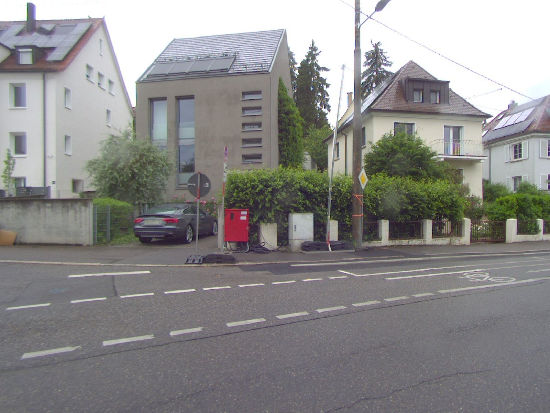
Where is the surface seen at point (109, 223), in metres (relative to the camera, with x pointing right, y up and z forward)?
(-6.09, -0.62, 12.73)

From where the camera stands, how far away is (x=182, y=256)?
8.96 m

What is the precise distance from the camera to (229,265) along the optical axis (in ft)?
27.6

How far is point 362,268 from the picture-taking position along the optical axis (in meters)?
8.29

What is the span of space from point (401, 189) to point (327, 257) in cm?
592

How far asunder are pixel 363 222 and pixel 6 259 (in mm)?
10934

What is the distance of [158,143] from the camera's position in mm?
16021

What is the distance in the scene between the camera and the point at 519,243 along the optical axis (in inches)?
600

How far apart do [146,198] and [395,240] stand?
1111 cm

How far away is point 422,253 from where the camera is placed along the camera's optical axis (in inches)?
430

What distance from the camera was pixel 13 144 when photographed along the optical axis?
2270 centimetres

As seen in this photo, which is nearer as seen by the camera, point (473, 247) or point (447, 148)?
point (473, 247)

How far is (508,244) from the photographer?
14500 mm

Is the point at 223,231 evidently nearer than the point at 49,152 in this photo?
Yes

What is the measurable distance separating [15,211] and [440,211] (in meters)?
16.4

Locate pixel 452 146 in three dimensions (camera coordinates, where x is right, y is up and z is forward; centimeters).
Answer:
(1234, 402, 2313)

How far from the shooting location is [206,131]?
18794mm

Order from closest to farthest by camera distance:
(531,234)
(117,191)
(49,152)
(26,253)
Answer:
(26,253) < (117,191) < (531,234) < (49,152)

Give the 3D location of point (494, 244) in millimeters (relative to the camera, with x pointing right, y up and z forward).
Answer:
(9706, -1613, 14558)

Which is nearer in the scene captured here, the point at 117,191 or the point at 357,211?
the point at 357,211

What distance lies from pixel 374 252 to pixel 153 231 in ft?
24.1

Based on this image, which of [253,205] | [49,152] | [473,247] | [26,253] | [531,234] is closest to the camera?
[26,253]

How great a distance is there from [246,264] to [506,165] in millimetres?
34140
